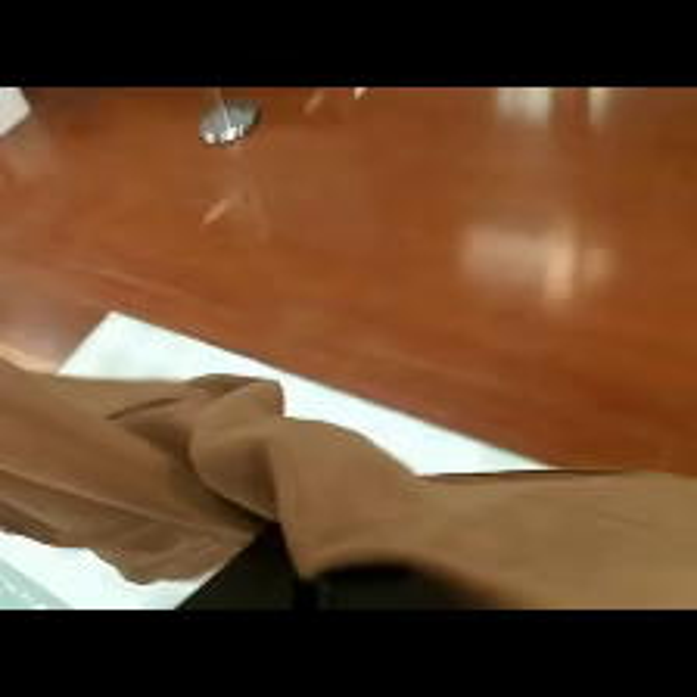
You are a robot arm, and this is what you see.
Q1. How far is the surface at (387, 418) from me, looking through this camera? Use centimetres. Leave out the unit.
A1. 82.4

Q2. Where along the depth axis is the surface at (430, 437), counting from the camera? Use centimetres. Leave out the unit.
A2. 79.5

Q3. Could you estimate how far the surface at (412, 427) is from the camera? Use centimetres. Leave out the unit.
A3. 80.7

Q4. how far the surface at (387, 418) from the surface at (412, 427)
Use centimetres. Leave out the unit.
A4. 3.3

